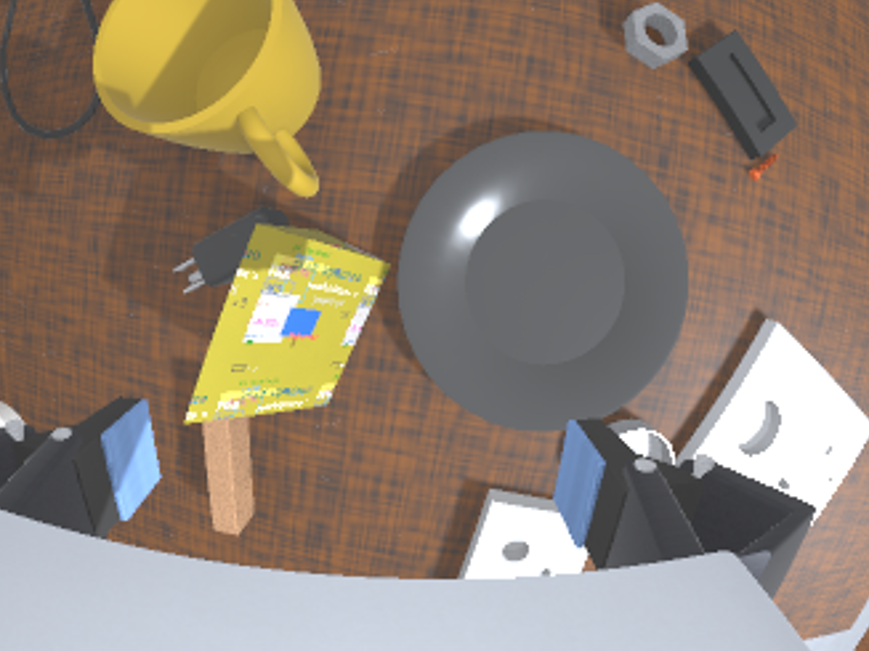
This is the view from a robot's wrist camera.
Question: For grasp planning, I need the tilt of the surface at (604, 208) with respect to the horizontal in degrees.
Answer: About 24 deg

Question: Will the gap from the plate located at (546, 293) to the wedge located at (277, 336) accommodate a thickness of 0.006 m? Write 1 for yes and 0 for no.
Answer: 1

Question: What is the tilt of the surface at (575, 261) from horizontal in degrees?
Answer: About 0 deg

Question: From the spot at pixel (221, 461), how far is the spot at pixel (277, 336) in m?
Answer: About 0.095 m

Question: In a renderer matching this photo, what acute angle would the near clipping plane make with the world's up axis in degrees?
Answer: About 81 deg

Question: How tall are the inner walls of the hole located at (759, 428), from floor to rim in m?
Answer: About 0.012 m

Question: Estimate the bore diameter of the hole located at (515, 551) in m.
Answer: About 0.016 m

